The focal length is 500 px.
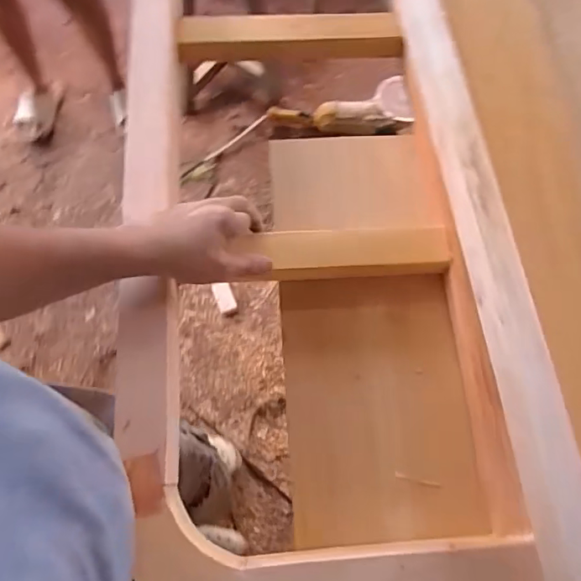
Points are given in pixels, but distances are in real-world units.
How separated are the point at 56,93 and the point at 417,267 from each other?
57.03 inches

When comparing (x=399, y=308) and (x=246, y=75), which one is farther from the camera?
(x=246, y=75)

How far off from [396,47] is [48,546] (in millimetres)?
731

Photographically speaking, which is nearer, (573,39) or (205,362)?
(573,39)

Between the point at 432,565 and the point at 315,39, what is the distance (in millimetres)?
669

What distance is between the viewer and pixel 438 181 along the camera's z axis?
62.7 centimetres

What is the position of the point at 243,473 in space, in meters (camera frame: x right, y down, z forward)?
(-0.124, 0.485, 1.340)

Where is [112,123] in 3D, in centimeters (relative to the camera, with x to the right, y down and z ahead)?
(-56.9, -53.7, 161.8)

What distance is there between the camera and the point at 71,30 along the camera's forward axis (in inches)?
68.01

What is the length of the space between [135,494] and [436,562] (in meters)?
0.283

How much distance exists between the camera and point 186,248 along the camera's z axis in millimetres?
508

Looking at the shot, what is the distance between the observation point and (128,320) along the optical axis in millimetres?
534

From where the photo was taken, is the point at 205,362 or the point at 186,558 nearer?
the point at 186,558

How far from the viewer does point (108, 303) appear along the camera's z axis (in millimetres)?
1489

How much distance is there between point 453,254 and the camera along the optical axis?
0.608 m

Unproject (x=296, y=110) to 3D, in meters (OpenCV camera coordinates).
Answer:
(0.021, -0.598, 1.675)

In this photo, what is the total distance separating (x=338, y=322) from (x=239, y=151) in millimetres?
1214

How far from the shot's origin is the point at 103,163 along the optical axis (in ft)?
5.036

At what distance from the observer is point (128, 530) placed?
44.5 cm

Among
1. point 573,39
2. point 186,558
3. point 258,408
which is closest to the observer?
point 186,558

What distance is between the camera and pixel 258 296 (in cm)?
149.2

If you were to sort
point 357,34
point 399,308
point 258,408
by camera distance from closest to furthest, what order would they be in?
point 399,308, point 357,34, point 258,408

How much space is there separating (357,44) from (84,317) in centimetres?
108.2
